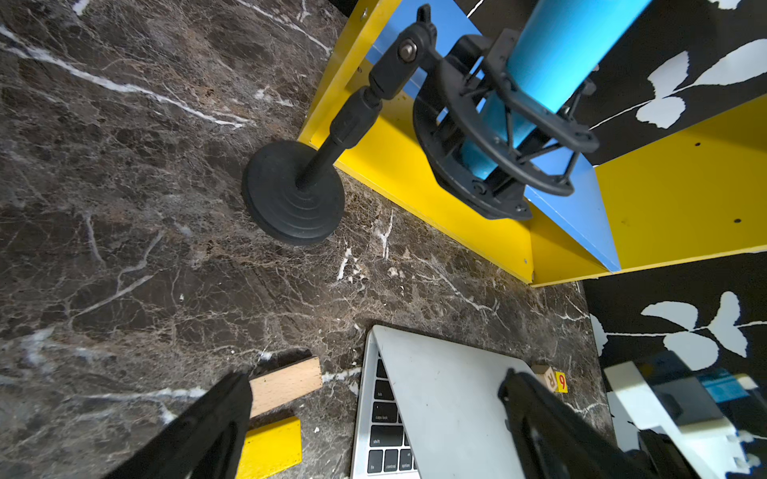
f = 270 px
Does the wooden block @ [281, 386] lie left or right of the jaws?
left
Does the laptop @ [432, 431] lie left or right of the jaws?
right
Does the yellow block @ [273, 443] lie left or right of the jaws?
left
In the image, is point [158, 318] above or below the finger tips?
above
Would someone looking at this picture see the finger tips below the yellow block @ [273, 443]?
no
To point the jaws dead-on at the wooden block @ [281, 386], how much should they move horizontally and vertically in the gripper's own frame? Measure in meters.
left by 0.078 m, down by 0.117 m
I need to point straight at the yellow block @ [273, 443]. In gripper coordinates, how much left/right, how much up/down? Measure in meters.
left by 0.079 m, down by 0.140 m
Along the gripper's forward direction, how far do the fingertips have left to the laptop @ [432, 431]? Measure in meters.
0.075 m
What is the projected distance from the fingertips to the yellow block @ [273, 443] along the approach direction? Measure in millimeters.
53 mm
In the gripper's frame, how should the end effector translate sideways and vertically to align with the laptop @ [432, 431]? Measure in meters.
right by 0.050 m, down by 0.166 m
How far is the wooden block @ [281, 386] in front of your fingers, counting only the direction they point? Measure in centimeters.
8.1 cm
